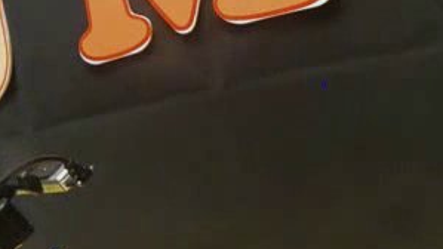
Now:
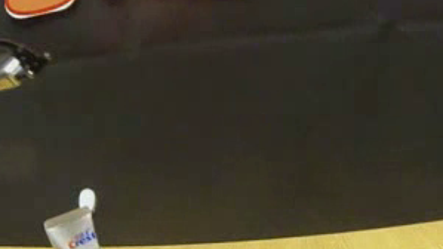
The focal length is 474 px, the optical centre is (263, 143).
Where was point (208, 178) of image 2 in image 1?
[307, 214]
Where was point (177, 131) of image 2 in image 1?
[270, 167]
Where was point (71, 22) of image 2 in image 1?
[150, 64]
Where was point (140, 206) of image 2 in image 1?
[236, 247]
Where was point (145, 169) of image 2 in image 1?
[242, 208]
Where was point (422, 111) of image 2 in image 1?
out of view
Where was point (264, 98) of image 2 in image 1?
[359, 126]
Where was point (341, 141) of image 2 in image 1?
out of view
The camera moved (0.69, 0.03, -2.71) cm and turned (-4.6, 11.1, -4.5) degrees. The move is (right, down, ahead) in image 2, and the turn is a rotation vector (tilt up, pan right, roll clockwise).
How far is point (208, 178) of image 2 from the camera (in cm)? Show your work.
Same point in image 1: (307, 214)
Lens distortion: too large to triangulate
Estimated depth ≈ 63.3 cm
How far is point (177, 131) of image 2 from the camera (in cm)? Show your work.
Same point in image 1: (270, 167)
Lens distortion: small
Without the rotation = (270, 167) rotated by (4.6, -11.1, 4.5) degrees = (177, 126)
Disparity in y = 126 - 131 = -5 px, too small to triangulate
Estimated depth ≈ 61.4 cm
